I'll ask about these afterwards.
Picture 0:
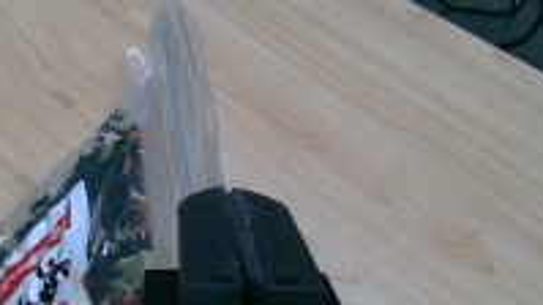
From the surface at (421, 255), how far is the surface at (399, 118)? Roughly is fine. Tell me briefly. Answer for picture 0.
About 11 centimetres apart.

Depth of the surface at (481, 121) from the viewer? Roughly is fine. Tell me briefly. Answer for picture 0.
It's about 43 centimetres away.

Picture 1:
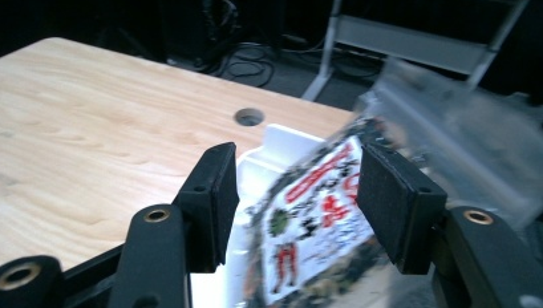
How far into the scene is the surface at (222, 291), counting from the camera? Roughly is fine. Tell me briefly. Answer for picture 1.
Roughly 29 centimetres.

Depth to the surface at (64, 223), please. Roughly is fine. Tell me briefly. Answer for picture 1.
That's 33 centimetres.

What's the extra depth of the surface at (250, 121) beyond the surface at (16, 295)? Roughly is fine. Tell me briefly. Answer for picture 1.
Something like 43 centimetres.

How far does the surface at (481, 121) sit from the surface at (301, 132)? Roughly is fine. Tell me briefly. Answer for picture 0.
Estimated: 12 centimetres.

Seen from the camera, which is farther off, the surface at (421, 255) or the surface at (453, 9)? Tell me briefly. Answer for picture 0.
The surface at (453, 9), by depth.

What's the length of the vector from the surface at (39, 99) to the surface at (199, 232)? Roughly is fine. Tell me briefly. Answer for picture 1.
Straight line: 58 centimetres.

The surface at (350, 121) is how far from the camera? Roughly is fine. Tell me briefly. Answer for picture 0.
Its depth is about 41 centimetres.

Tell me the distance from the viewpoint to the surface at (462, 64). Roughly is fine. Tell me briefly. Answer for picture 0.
I'd estimate 46 centimetres.

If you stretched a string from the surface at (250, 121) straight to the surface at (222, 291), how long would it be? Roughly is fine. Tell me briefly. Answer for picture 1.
~27 centimetres

